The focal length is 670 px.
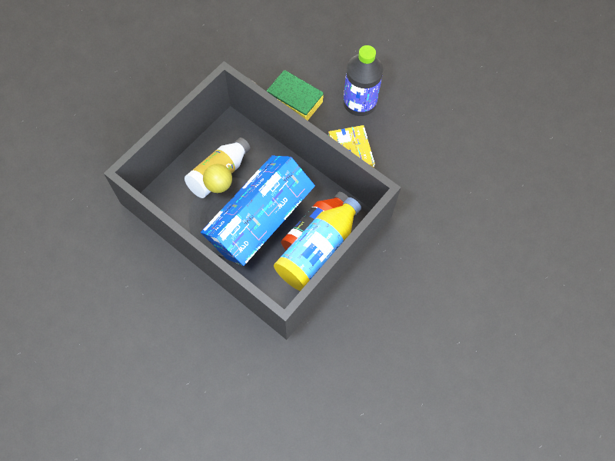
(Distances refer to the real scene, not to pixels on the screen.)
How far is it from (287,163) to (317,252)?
0.167 metres

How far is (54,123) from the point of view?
51.12 inches

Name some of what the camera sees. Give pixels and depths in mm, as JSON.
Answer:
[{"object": "ball", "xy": [217, 178], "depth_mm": 1133}, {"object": "bottle", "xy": [317, 244], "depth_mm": 1074}]

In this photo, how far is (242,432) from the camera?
1.078 meters

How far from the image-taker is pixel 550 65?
4.490 ft

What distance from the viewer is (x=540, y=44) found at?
1389mm

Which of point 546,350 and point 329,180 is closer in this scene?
point 546,350

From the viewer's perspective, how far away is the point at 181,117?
118.8 centimetres

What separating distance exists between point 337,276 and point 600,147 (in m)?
0.584

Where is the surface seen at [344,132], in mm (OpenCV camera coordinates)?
(69, -186, 1268)

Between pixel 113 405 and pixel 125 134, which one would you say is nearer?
pixel 113 405

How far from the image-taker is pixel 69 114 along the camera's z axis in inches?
51.47

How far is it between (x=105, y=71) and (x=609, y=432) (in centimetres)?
113.6

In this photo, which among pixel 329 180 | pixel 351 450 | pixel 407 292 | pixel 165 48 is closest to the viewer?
pixel 351 450

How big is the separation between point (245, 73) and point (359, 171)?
1.195ft

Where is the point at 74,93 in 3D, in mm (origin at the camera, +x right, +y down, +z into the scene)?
(-461, -272, 1326)

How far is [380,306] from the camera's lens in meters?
1.164

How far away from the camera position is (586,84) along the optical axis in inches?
53.20
